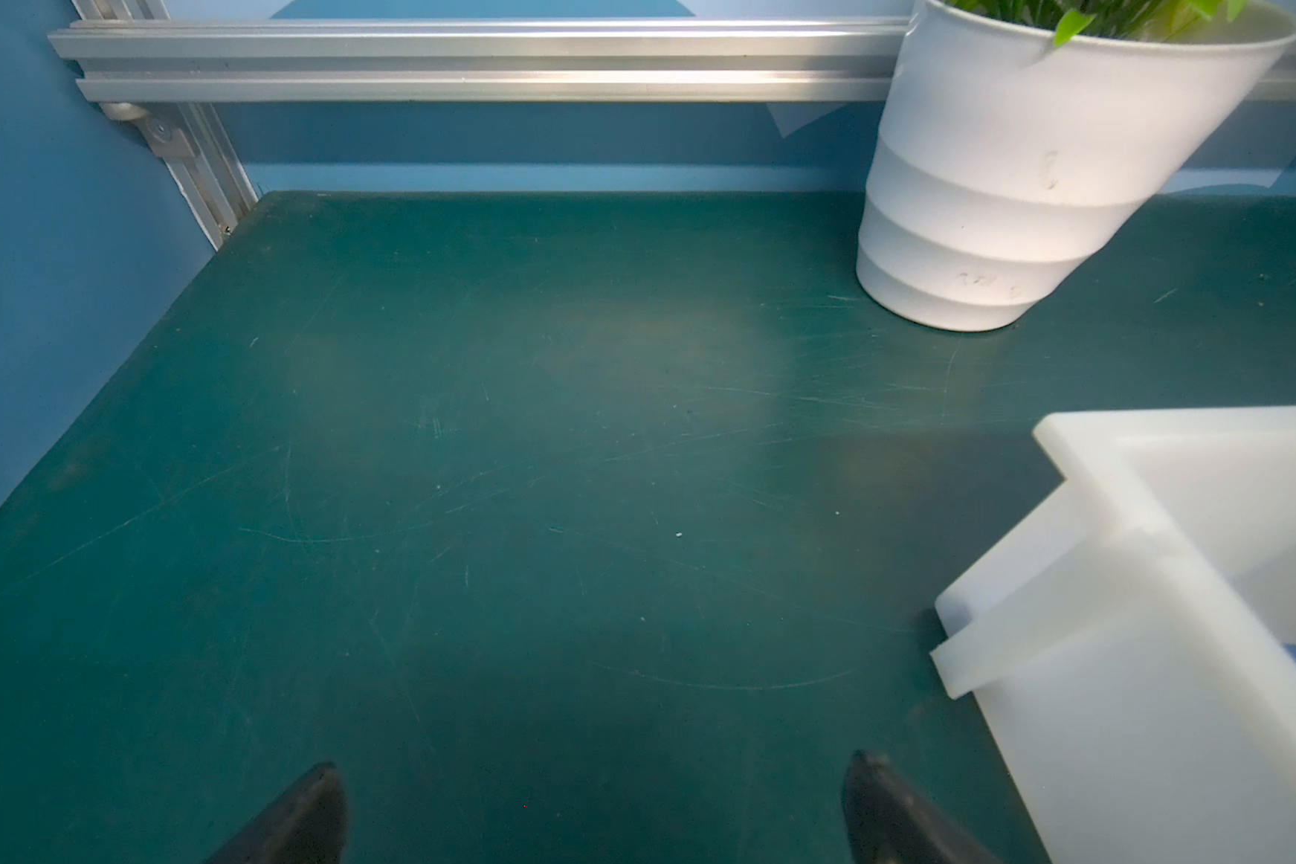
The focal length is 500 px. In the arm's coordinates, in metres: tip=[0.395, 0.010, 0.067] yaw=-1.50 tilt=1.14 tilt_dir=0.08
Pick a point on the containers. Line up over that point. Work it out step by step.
Containers: at (1158, 696)
Where the gripper would land: (589, 809)
Offset right in the image ≈ 0.112 m
Offset up in the image ≈ 0.009 m
Image right, in the arm's axes = (cos(yaw), sin(yaw)) = (cos(-1.50), sin(-1.50)) = (0.071, -0.997)
Image up, in the arm's axes = (-sin(yaw), cos(yaw)) = (0.997, 0.071)
Move = offset right · image right + offset up · image up = 0.112 · (0.071, -0.997) + 0.009 · (0.997, 0.071) = (0.017, -0.111) m
New position = tip + move = (0.395, 0.010) + (0.017, -0.111) = (0.412, -0.101) m
Distance to move = √(0.017² + (-0.111)²) = 0.112 m
Lined up before moving (within 0.02 m)? 0.112 ≥ 0.02, so no
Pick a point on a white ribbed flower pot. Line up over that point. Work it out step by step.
White ribbed flower pot: at (1028, 177)
Where the gripper would land: (589, 809)
Offset right in the image ≈ 0.174 m
Offset up in the image ≈ 0.187 m
Image right, in the arm's axes = (cos(yaw), sin(yaw)) = (cos(-1.50), sin(-1.50)) = (0.071, -0.997)
Image up, in the arm's axes = (-sin(yaw), cos(yaw)) = (0.997, 0.071)
Move = offset right · image right + offset up · image up = 0.174 · (0.071, -0.997) + 0.187 · (0.997, 0.071) = (0.199, -0.160) m
New position = tip + move = (0.395, 0.010) + (0.199, -0.160) = (0.594, -0.150) m
Distance to move = √(0.199² + (-0.160)²) = 0.255 m
Lined up before moving (within 0.02 m)? 0.255 ≥ 0.02, so no
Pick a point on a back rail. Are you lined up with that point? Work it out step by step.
Back rail: at (488, 58)
Where the gripper would land: (589, 809)
Offset right in the image ≈ -0.057 m
Offset up in the image ≈ 0.339 m
Image right, in the arm's axes = (cos(yaw), sin(yaw)) = (cos(-1.50), sin(-1.50)) = (0.071, -0.997)
Image up, in the arm's axes = (-sin(yaw), cos(yaw)) = (0.997, 0.071)
Move = offset right · image right + offset up · image up = -0.057 · (0.071, -0.997) + 0.339 · (0.997, 0.071) = (0.334, 0.081) m
New position = tip + move = (0.395, 0.010) + (0.334, 0.081) = (0.729, 0.091) m
Distance to move = √(0.334² + 0.081²) = 0.344 m
Lined up (within 0.02 m)? 0.344 ≥ 0.02, so no
